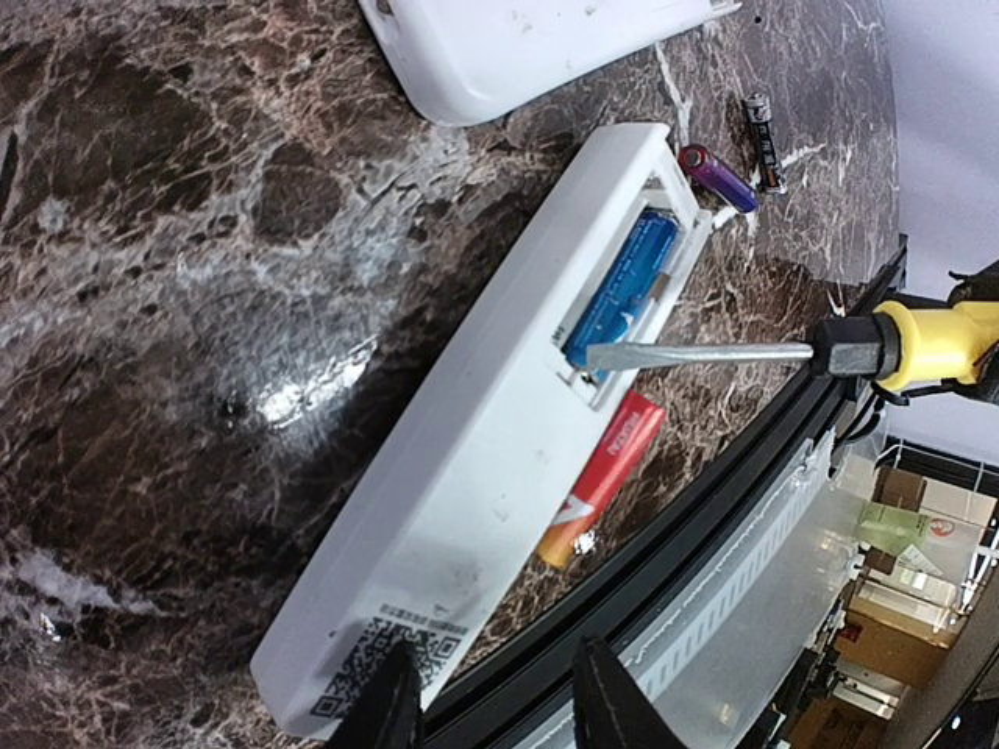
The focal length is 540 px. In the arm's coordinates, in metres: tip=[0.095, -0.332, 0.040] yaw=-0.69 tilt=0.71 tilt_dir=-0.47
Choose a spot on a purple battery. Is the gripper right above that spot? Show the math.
Purple battery: pixel (698, 164)
Where the gripper would land: (465, 632)
Offset right in the picture ~ 0.100 m
Offset up in the picture ~ 0.098 m
Picture right, in the arm's axes = (cos(yaw), sin(yaw)) = (cos(-0.69), sin(-0.69)) = (0.771, -0.637)
Picture up, in the arm's axes = (-sin(yaw), cos(yaw)) = (0.637, 0.771)
Move = offset right * picture right + offset up * picture up = 0.100 * (0.771, -0.637) + 0.098 * (0.637, 0.771) = (0.140, 0.012) m
Target = tip + move = (0.095, -0.332) + (0.140, 0.012) = (0.235, -0.320) m
Distance to move = sqrt(0.140**2 + 0.012**2) = 0.141 m
Lined up (within 0.02 m)? 0.141 >= 0.02, so no
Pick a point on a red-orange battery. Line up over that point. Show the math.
Red-orange battery: pixel (636, 422)
Where the gripper would land: (465, 632)
Offset right in the picture ~ 0.052 m
Offset up in the picture ~ 0.033 m
Picture right, in the arm's axes = (cos(yaw), sin(yaw)) = (cos(-0.69), sin(-0.69)) = (0.771, -0.637)
Picture up, in the arm's axes = (-sin(yaw), cos(yaw)) = (0.637, 0.771)
Move = offset right * picture right + offset up * picture up = 0.052 * (0.771, -0.637) + 0.033 * (0.637, 0.771) = (0.061, -0.008) m
Target = tip + move = (0.095, -0.332) + (0.061, -0.008) = (0.156, -0.340) m
Distance to move = sqrt(0.061**2 + (-0.008)**2) = 0.062 m
Lined up already (within 0.02 m)? 0.062 >= 0.02, so no
